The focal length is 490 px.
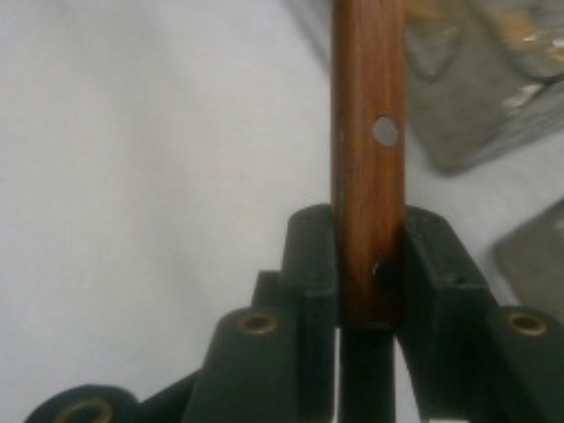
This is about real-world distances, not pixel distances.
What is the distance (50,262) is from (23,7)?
12.5 cm

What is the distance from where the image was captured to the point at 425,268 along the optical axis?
0.249 feet

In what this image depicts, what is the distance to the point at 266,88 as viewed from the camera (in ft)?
0.778

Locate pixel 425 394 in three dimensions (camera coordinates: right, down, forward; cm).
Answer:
(2.3, 2.9, 7.5)

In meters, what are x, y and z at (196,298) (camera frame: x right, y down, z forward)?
(-0.033, 0.034, 0.193)

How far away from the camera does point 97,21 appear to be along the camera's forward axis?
0.237m

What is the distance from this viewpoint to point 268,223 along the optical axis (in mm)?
209

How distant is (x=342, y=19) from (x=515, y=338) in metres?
0.064

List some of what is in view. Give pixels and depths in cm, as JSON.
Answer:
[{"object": "wooden handle", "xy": [367, 100], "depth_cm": 9.0}]

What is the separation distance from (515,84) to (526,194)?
85 millimetres

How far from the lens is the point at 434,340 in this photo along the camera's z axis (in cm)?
7.2

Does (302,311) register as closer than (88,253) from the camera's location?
Yes

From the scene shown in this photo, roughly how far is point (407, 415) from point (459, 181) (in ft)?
0.366

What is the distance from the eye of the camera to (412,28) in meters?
0.208

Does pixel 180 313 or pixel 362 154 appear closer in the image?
pixel 362 154

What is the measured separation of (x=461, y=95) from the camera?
0.196 m

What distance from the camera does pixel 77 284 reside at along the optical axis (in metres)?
0.188
